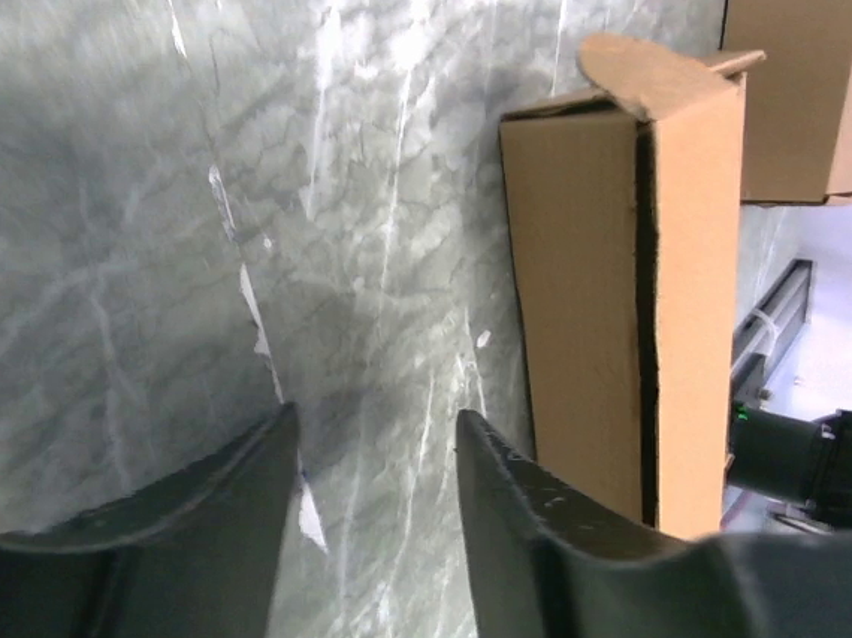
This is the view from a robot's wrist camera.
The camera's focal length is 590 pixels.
> distance gripper fingertips→the cardboard box @ 624,171? In centimetres, please.
9.2 centimetres
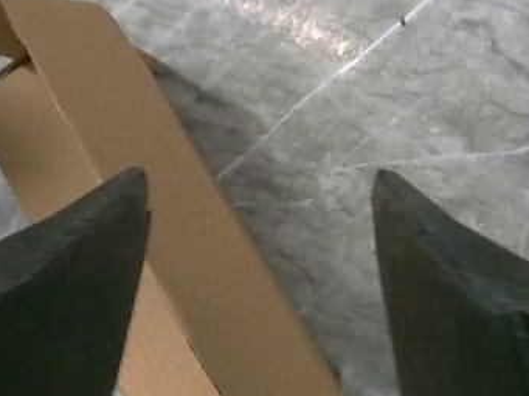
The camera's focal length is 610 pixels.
> distance gripper fingertips→the cardboard box @ 231,392? In centimetres, please.
6.9 centimetres
